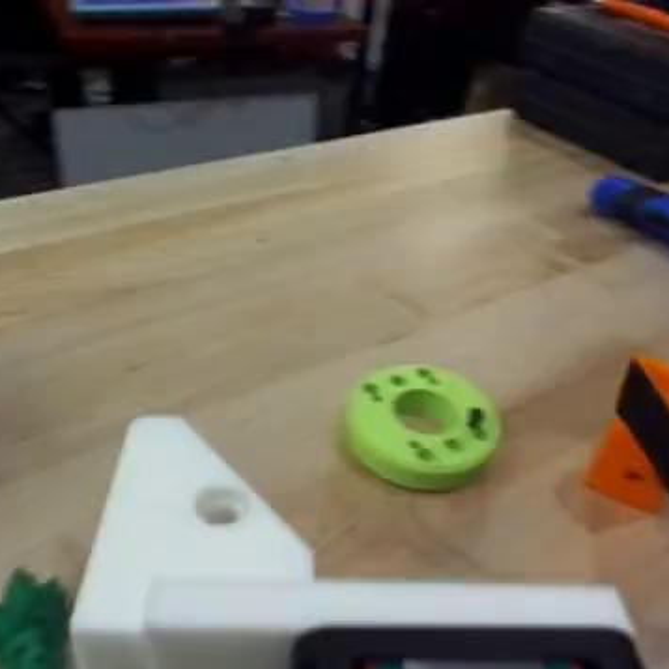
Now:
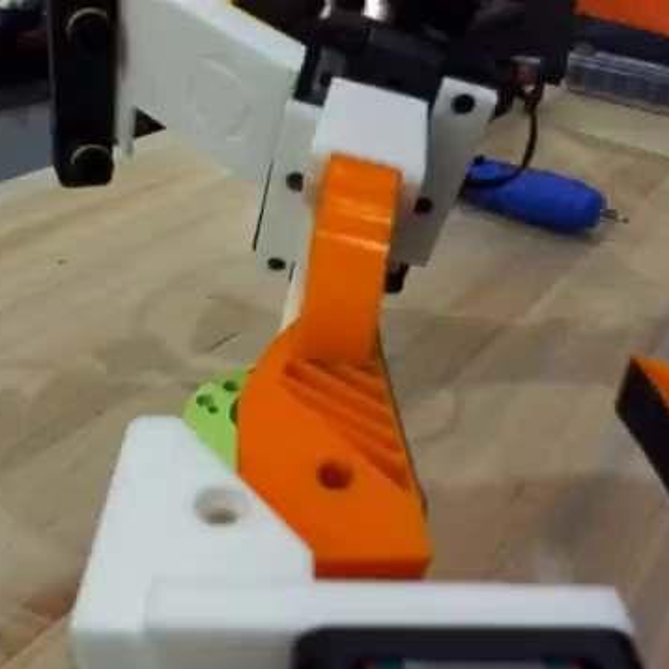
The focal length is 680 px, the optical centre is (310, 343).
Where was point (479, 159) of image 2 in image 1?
out of view
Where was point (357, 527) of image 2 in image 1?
moved
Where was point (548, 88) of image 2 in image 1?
out of view
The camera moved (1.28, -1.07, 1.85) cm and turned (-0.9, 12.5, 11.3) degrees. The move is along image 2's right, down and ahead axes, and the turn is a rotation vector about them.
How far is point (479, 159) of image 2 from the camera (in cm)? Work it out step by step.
Same point in image 1: out of view, so can't triangulate
Estimated depth ≈ 63.7 cm
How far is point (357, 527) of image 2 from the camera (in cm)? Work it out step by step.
Same point in image 1: it moved, so can't triangulate
Estimated depth ≈ 9.6 cm
